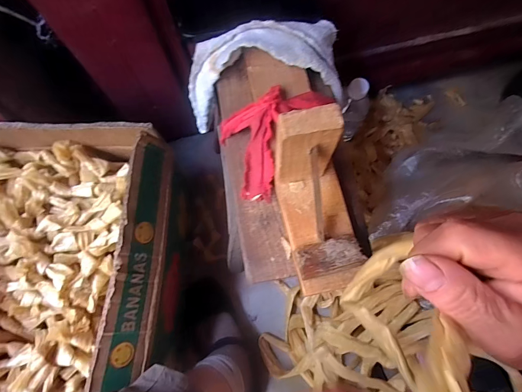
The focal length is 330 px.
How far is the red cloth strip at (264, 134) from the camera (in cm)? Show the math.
Edges: (314, 91), (243, 198)
Actual size ≈ 12.7 cm
Apparent size = √((314 - 243)² + (198 - 91)²) = 128 px
Distance from the camera = focal length × actual size / apparent size = 330 × 12.7 / 128 = 32.7 cm
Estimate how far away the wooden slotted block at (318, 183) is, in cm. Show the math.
Edges: (301, 110), (332, 291)
Actual size ≈ 15.1 cm
Apparent size = √((332 - 301)² + (291 - 110)²) = 184 px
Distance from the camera = focal length × actual size / apparent size = 330 × 15.1 / 184 = 27.1 cm
